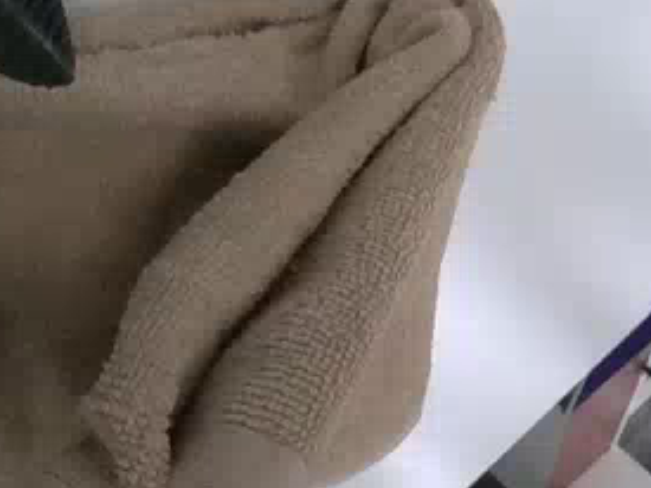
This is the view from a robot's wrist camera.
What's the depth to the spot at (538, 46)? Approximately 38.0 centimeters.
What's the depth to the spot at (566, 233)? Approximately 54.2 centimeters.
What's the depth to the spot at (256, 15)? Approximately 25.9 centimeters.
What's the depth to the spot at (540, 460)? Approximately 504.0 centimeters.
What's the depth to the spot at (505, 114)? Approximately 39.9 centimeters.
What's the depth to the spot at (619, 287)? Approximately 69.7 centimeters.
